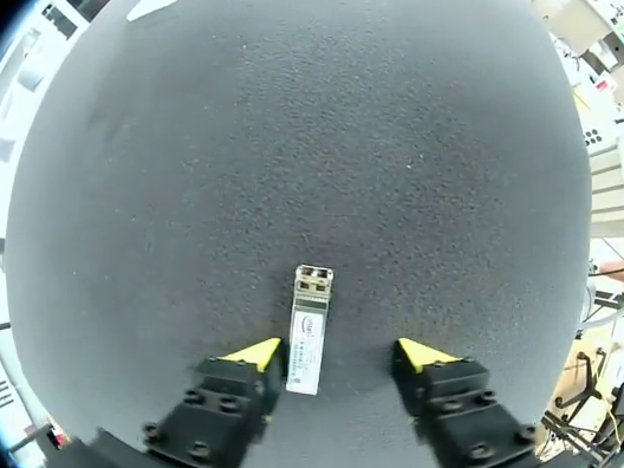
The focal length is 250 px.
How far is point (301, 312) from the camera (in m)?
0.092
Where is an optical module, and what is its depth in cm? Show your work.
Pixel: (305, 331)
Opposite edges: (290, 328), (325, 332)
Size in the image = √((325 − 290)² + (332 − 328)²) = 35 px
Physical size ≈ 1.4 cm
Distance from the camera = focal length × physical size / size in the image = 250 × 1.4 / 35 = 10.0 cm
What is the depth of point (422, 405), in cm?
6.7
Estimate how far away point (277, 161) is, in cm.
10.0
